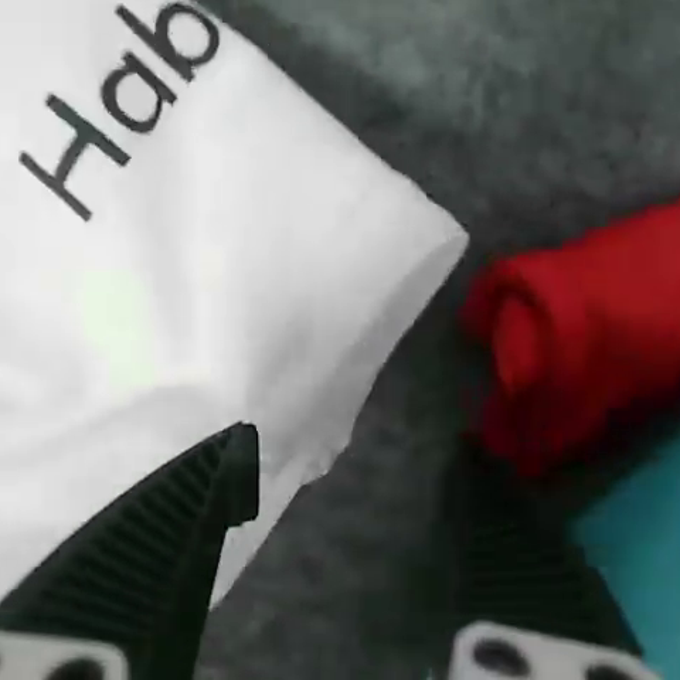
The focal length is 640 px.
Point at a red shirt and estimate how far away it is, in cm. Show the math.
Pixel: (601, 325)
Edges: (585, 234), (649, 416)
Size in pixels = sqrt((649 - 585)**2 + (416 - 234)**2) = 193 px
Physical size ~ 4.4 cm
Depth = focal length * physical size / size in pixels = 640 * 4.4 / 193 = 14.6 cm
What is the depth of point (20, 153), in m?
0.14
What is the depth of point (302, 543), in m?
0.18
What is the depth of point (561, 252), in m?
0.15
